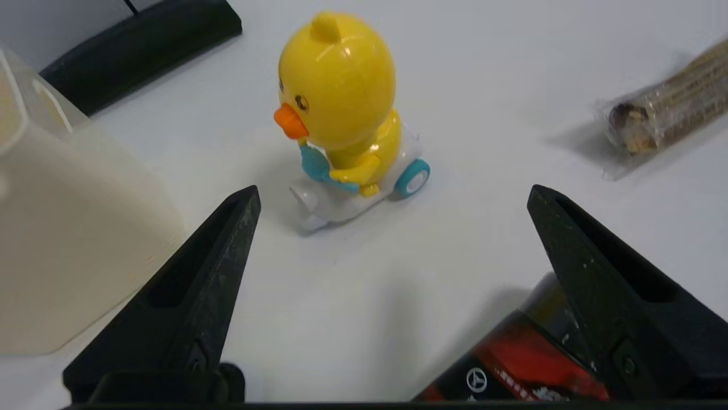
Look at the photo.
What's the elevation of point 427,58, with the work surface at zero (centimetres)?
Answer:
It's 0.0cm up.
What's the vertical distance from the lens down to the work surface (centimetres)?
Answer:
It's 21.3cm up.
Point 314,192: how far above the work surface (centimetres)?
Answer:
Its height is 4.1cm.
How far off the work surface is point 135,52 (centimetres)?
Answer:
It's 2.8cm up.
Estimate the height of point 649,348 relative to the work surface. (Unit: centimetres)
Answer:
It's 13.0cm up.
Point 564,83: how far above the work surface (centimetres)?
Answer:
It's 0.0cm up.
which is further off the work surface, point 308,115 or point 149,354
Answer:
Point 149,354 is higher.
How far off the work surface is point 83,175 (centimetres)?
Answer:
It's 9.2cm up.
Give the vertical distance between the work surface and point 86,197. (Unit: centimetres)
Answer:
Its height is 8.2cm.
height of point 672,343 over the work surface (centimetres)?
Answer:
It's 13.6cm up.
